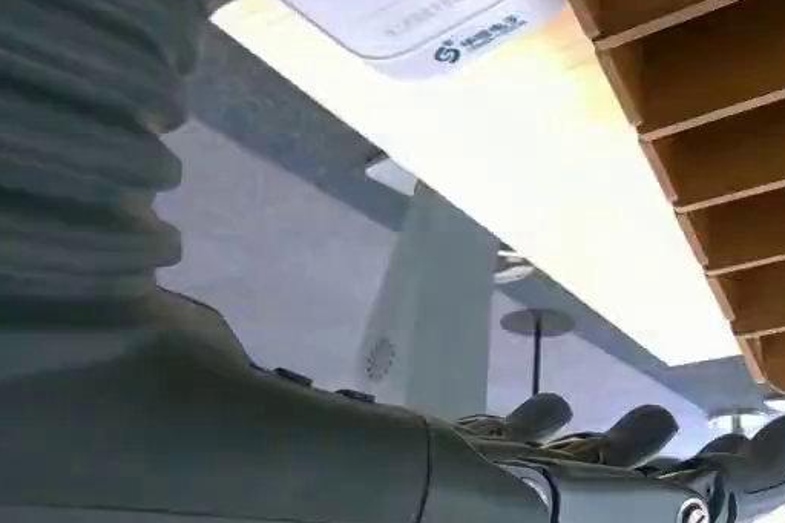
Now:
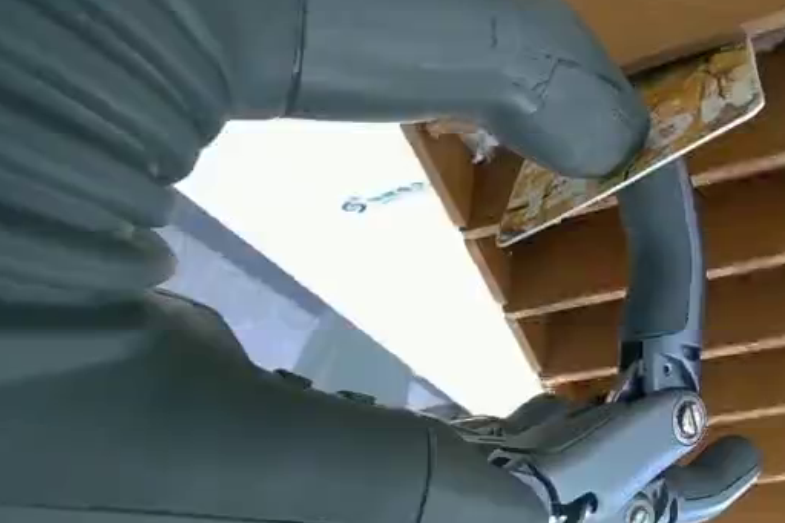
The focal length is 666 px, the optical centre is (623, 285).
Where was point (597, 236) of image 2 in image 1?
[732, 44]
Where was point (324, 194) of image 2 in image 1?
[426, 44]
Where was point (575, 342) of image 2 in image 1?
[711, 167]
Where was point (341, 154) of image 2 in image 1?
out of view
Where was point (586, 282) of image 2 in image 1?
[727, 93]
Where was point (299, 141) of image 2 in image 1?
out of view
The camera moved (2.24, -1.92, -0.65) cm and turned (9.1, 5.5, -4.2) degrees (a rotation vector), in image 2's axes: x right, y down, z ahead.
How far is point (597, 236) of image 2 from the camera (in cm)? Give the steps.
Match in image 1: (732, 44)
Lens distortion: small
With the camera's turn undone = (732, 44) rotated by (-9.1, -5.5, 4.2) degrees = (677, 166)
Disparity in x = 677 − 597 = 80 px
Pixels from centre = 677 − 623 = 54 px
Depth = (focal length × move right − pixels from centre × move ahead) ÷ disparity = (666 × 2.24 − 54 × (-0.65)) ÷ 80 = (1491.84 − (-35.1)) ÷ 80 = 1526.94 ÷ 80 = 19.1 cm
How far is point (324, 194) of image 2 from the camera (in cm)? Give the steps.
Match in image 1: (426, 44)
Lens distortion: small
With the camera's turn undone = (426, 44) rotated by (-9.1, -5.5, 4.2) degrees = (379, 137)
Disparity in y = 137 − 194 = -57 px
Pixels from centre = 137 − 285 = -148 px
Depth = (focal length × move down − pixels from centre × move ahead) ÷ disparity = (666 × (-1.92) − (-148) × (-0.65)) ÷ (-57) = (-1278.72 − 96.2) ÷ (-57) = -1374.92 ÷ (-57) = 24.1 cm
